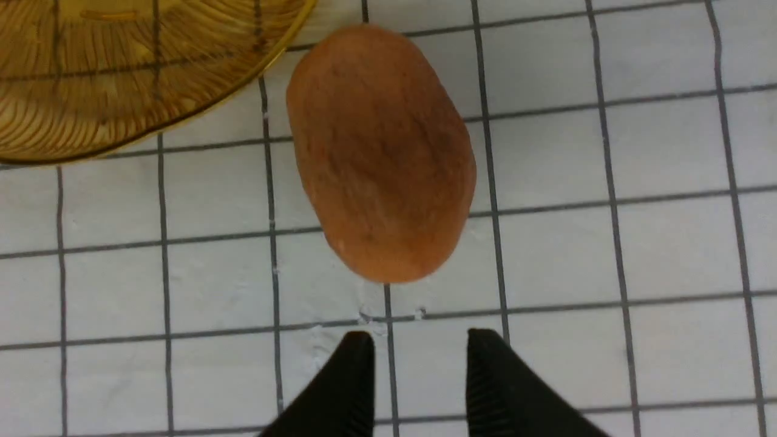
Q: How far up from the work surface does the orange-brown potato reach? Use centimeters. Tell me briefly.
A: As it sits, the orange-brown potato is 6.0 centimeters tall.
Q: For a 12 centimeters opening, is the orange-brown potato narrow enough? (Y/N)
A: Y
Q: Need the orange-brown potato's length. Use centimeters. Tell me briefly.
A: A ruler laid along the orange-brown potato would read about 9.0 centimeters.
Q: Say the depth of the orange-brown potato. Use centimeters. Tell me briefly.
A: The estimated depth of the orange-brown potato from the camera is 17.6 centimeters.
